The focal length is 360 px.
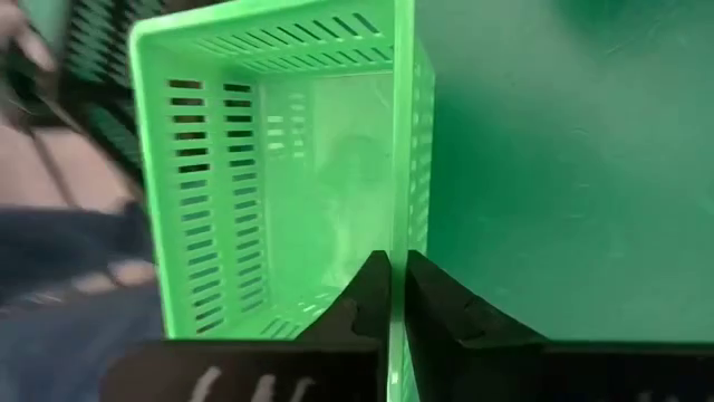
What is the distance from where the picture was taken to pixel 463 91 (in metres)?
0.18

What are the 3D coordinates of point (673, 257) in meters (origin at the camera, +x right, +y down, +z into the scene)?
(0.130, 0.022, 0.149)

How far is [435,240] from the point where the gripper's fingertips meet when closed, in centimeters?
9.3

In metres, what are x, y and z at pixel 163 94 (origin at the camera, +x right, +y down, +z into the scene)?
(-0.079, -0.044, 0.146)

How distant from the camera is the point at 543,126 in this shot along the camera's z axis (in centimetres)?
16.2

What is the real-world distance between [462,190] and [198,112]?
0.13 m

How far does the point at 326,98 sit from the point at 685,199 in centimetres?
15.7

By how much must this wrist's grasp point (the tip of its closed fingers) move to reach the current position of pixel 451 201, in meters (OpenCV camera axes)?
(0.037, -0.020, 0.080)

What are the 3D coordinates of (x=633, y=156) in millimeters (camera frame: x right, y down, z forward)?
(113, -19, 149)

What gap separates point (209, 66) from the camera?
0.16 m

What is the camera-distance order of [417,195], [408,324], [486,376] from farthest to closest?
1. [417,195]
2. [408,324]
3. [486,376]

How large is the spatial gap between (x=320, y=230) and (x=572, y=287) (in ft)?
0.41

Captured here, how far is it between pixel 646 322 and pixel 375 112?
0.496ft

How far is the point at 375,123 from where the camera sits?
168 millimetres

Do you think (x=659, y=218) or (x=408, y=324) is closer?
(x=408, y=324)

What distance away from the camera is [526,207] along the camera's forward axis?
0.564 ft

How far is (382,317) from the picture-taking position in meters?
0.07

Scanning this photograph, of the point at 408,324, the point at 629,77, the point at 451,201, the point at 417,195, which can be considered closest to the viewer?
the point at 408,324

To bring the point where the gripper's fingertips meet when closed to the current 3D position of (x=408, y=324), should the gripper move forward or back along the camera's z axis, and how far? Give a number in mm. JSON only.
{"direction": "back", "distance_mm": 18}

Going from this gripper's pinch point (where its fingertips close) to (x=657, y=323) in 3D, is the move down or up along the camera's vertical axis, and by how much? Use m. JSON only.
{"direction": "down", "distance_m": 0.033}

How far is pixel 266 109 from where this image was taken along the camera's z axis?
18.4 centimetres

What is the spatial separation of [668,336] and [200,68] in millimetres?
233

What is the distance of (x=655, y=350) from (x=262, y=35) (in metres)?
0.14

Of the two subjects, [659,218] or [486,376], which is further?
[659,218]

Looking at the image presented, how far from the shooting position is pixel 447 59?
17.6cm

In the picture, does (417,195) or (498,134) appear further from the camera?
(498,134)

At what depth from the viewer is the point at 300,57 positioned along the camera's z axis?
15.4 cm
